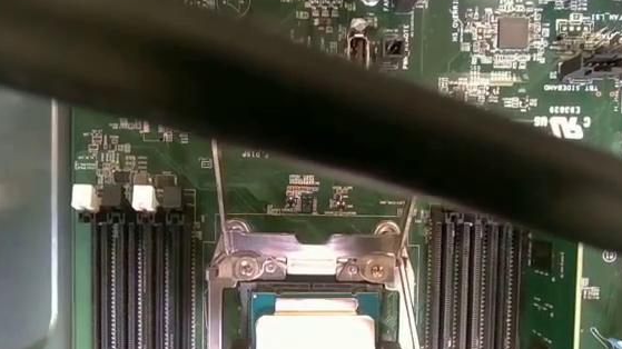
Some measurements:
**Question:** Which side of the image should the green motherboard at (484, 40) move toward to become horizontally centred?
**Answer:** Left.

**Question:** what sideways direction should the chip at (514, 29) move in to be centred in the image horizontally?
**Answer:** Left.

